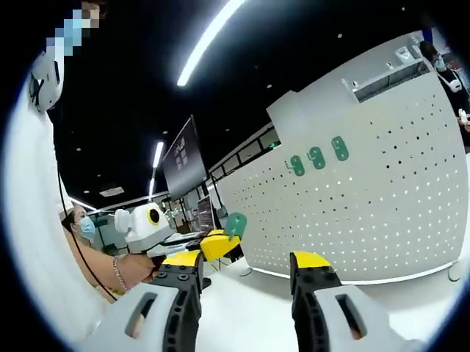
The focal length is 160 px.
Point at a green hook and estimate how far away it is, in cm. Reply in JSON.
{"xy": [236, 224], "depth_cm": 18.6}
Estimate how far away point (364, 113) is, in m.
0.187
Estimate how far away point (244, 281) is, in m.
0.471
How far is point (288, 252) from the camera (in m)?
0.386
